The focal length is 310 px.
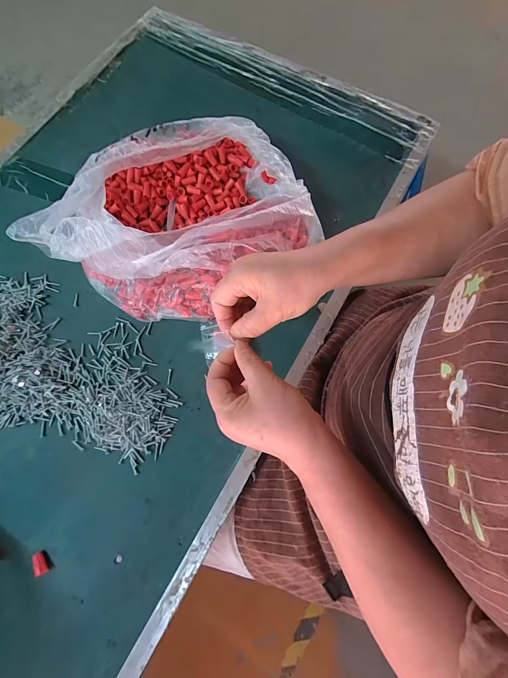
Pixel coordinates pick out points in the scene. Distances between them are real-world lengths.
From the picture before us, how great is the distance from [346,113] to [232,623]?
135.1cm

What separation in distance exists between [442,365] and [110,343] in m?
0.391

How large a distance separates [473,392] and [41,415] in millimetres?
456

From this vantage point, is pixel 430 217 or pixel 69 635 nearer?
pixel 430 217

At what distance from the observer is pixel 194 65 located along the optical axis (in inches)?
22.81

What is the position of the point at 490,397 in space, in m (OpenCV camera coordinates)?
(0.115, 0.028, 0.154)

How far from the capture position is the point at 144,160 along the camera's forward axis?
427mm

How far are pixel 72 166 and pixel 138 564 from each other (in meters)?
0.589

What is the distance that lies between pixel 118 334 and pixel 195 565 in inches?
11.78

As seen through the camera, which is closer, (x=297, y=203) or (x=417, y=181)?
(x=297, y=203)

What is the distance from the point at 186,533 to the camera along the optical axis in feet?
1.215

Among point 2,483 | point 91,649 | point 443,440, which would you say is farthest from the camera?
point 2,483

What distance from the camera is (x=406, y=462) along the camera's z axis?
0.741 ft

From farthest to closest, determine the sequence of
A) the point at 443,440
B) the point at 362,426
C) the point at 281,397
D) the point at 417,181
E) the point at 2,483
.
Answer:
1. the point at 417,181
2. the point at 2,483
3. the point at 362,426
4. the point at 281,397
5. the point at 443,440

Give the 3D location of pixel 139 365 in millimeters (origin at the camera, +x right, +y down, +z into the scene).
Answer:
(-153, 34, 421)

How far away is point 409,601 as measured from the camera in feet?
0.728

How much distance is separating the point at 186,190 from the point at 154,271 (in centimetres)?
16.1

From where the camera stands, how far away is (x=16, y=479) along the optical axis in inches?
15.30

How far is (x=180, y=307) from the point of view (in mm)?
421

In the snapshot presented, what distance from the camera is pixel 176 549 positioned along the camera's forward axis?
36.3 cm

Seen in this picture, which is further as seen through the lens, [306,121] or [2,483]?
[306,121]

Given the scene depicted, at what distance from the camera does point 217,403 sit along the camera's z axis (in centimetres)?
27.9

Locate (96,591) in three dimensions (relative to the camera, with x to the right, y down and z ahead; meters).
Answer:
(-0.175, 0.279, 0.353)
